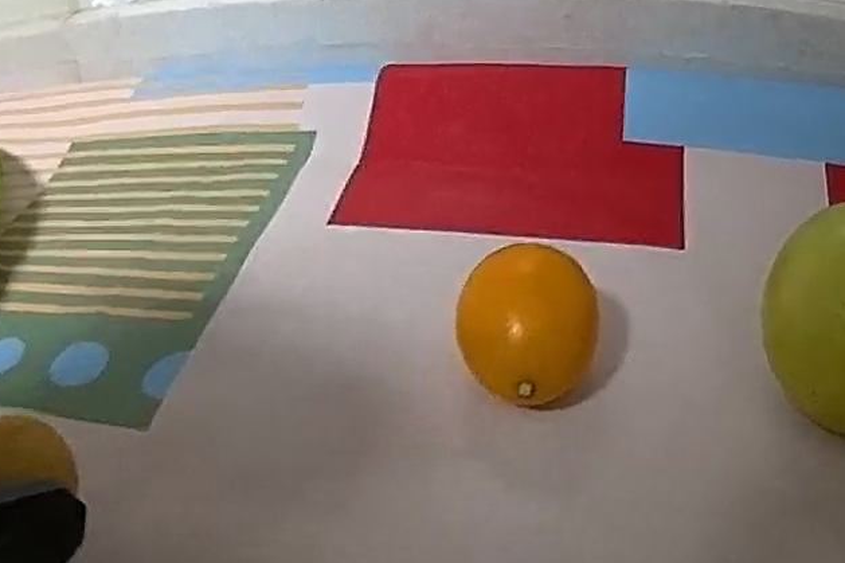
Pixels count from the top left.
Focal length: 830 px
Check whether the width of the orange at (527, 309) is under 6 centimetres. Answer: yep
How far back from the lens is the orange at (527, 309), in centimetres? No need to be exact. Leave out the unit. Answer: 17
